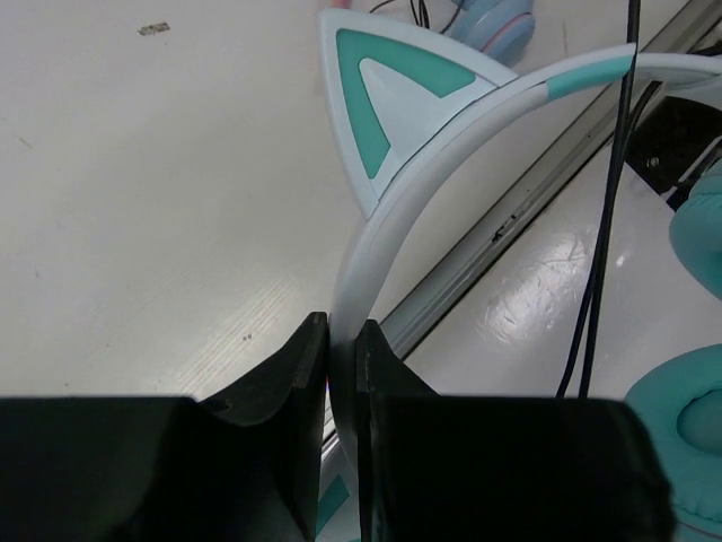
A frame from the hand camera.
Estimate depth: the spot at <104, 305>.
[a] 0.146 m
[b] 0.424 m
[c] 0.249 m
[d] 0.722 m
[b]
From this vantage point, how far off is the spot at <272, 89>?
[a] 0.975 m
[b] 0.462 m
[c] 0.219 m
[b]
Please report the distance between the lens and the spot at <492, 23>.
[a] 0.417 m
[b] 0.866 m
[a]
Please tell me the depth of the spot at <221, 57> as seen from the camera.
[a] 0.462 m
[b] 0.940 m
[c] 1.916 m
[a]
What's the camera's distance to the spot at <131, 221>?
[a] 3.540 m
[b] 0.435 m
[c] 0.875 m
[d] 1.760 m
[b]
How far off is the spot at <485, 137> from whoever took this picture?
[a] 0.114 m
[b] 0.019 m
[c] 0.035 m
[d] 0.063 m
[a]
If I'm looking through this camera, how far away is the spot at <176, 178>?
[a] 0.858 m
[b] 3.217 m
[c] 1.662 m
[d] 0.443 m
[d]
